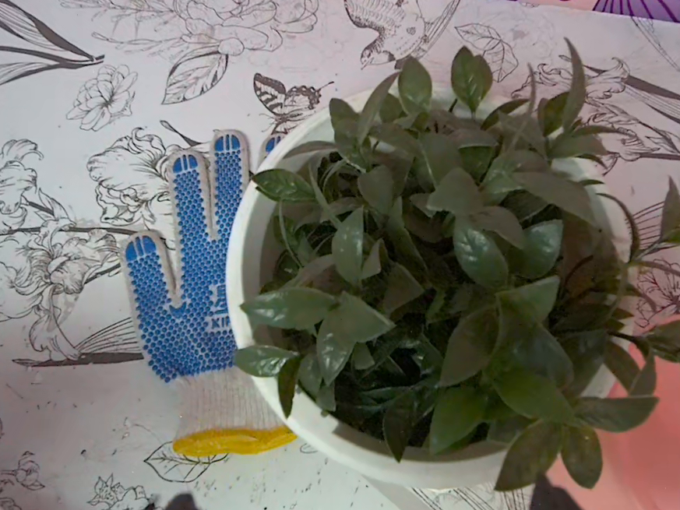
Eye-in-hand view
Using depth, how far is pixel (177, 43) from pixel (121, 259), in meters? Return JSON.
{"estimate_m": 0.194}

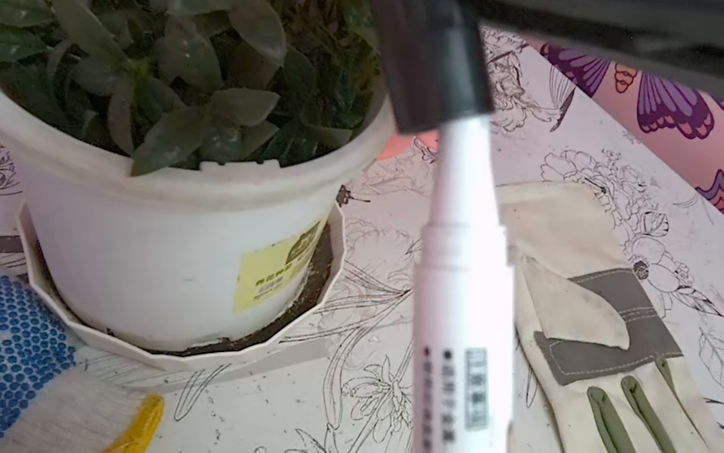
Using depth, how far is pixel (366, 386) from pixel (217, 283), in meters? Return JSON.
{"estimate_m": 0.110}

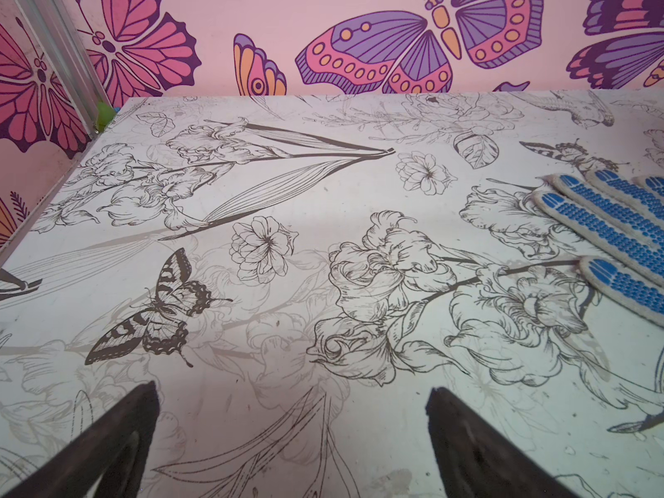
Using depth, how far is pixel (225, 472) from pixel (213, 30), in meters? Return JSON.
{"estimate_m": 0.421}

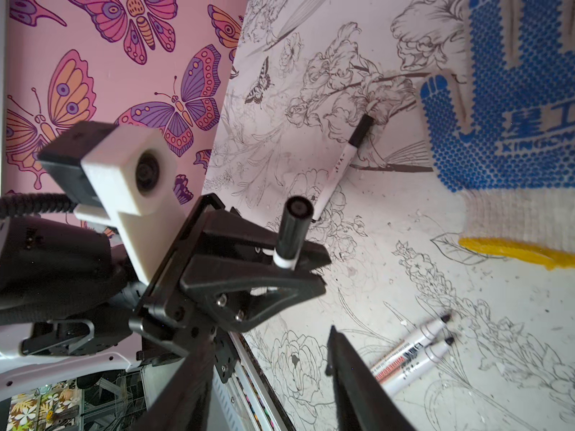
Using depth, how far is pixel (455, 273) from pixel (169, 71), in meters? Return JSON.
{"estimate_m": 0.624}

